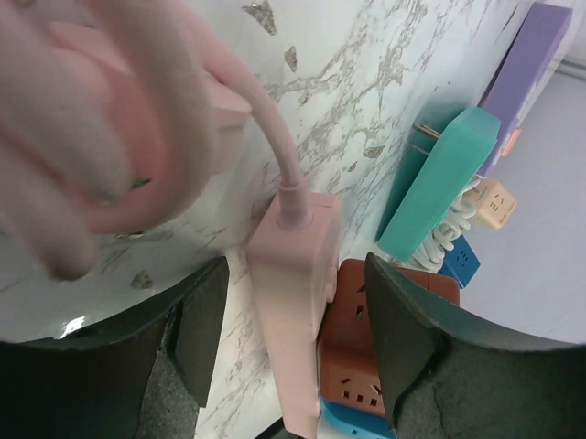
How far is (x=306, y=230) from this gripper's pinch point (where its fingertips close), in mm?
24

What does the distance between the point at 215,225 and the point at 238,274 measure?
40mm

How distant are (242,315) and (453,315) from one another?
0.424 feet

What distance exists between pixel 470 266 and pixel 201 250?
19.44 inches

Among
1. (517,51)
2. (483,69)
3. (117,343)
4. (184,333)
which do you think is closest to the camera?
(117,343)

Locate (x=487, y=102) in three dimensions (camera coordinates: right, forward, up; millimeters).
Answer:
(183, 344, 114)

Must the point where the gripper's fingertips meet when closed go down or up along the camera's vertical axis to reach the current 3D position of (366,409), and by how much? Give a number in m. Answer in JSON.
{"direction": "down", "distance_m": 0.069}

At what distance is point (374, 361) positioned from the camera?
14.9 centimetres

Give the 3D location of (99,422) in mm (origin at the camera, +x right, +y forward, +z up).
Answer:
(-34, 61, -35)

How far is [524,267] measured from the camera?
762mm

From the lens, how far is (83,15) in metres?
0.07

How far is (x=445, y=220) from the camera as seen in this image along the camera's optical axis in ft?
1.24

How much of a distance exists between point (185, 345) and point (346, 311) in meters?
0.08

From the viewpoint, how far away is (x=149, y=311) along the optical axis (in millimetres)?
90

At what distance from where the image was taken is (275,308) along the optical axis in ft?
0.48

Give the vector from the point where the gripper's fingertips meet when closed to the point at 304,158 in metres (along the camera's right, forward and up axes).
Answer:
(0.004, 0.009, 0.046)

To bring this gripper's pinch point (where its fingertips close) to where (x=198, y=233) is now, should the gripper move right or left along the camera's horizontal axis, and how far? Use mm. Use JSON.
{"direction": "left", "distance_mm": 34}

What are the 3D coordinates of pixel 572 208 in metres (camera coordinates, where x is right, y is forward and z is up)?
(0.564, 0.728, 0.026)

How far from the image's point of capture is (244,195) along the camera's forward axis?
0.14 metres

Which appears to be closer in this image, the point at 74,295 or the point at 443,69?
the point at 74,295

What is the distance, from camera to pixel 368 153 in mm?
209

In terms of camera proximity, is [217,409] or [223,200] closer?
[223,200]

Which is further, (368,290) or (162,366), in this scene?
(368,290)

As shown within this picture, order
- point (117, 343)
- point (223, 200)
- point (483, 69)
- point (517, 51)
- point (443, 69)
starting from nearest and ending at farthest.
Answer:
point (117, 343), point (223, 200), point (443, 69), point (483, 69), point (517, 51)

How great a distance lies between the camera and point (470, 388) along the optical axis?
60 millimetres

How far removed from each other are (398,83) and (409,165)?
9.9 centimetres
